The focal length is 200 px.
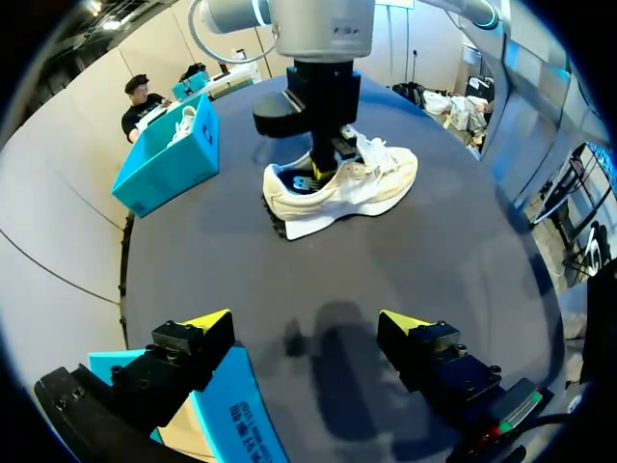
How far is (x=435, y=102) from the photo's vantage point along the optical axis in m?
1.597

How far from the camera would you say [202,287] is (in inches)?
13.07

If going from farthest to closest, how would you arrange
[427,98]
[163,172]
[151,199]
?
[427,98] → [151,199] → [163,172]

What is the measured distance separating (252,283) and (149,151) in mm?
710

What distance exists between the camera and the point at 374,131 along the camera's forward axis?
0.449 m

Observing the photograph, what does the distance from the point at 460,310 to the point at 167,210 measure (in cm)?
67.7

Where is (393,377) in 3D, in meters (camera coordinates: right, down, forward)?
(0.123, 0.199, 0.218)

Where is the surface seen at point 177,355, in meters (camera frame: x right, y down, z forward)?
(-0.050, 0.046, 0.057)

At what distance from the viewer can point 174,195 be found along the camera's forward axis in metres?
0.465

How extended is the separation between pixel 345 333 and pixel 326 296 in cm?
6.2

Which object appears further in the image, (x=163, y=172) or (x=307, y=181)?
(x=163, y=172)

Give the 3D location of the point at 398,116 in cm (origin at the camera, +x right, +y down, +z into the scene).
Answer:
(26.7, -34.9, 47.4)

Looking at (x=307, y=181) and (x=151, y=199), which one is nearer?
(x=307, y=181)

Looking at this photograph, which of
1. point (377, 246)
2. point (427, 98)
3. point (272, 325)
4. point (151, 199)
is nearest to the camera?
point (272, 325)

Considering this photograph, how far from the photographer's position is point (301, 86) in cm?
16.6

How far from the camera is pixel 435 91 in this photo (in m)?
1.738

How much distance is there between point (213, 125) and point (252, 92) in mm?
356

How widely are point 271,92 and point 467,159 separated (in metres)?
0.754

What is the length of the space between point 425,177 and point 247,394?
0.497 m

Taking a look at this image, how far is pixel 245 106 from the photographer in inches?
25.70

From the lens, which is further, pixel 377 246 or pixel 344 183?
pixel 377 246

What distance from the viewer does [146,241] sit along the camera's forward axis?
0.419 metres

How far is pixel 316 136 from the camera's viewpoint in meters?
0.233
